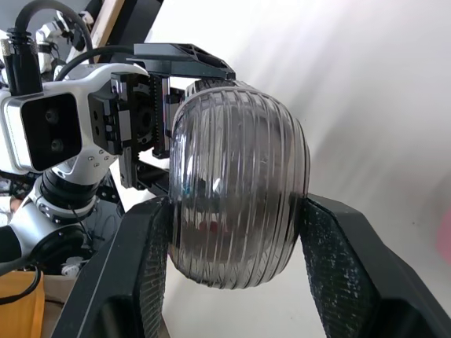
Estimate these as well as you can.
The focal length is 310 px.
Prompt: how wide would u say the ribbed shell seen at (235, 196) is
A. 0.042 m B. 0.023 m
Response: A.

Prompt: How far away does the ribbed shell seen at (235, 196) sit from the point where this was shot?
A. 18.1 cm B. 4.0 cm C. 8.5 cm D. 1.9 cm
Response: C.

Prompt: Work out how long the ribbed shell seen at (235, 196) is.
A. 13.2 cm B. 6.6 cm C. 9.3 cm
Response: B.

